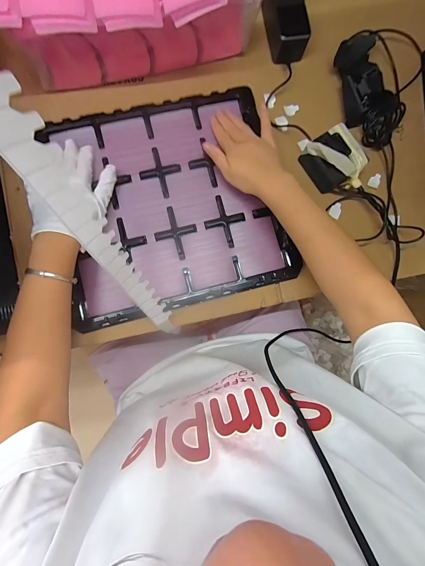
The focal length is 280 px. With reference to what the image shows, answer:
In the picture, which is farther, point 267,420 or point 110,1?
point 110,1

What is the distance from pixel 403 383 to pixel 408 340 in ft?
0.184

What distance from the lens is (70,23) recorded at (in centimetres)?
33.3

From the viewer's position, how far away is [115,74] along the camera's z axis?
0.454 meters

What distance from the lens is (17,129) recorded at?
14.8 cm

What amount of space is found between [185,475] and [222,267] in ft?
0.929

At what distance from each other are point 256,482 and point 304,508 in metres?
0.040

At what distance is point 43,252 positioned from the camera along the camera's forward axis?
0.360 meters

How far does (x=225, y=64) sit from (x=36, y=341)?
525 mm

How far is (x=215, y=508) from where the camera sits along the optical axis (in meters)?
0.214

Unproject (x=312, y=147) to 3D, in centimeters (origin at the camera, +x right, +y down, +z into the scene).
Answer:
(15.5, -21.0, 43.0)

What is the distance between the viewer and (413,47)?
1.618 feet

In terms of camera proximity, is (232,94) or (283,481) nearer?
(283,481)

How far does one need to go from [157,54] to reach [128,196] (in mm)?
234

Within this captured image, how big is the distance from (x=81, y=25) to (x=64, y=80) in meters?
0.126

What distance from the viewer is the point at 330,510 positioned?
192mm

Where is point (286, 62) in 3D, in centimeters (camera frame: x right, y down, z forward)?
(12.6, -37.6, 47.3)

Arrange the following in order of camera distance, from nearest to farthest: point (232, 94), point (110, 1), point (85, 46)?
point (110, 1) < point (85, 46) < point (232, 94)

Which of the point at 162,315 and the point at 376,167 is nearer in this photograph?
the point at 162,315

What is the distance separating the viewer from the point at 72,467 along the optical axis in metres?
0.281

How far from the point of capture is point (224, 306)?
459 millimetres

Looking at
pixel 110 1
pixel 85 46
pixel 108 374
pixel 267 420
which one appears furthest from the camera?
pixel 108 374

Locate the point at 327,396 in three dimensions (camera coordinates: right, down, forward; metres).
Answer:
(0.131, 0.129, 0.316)
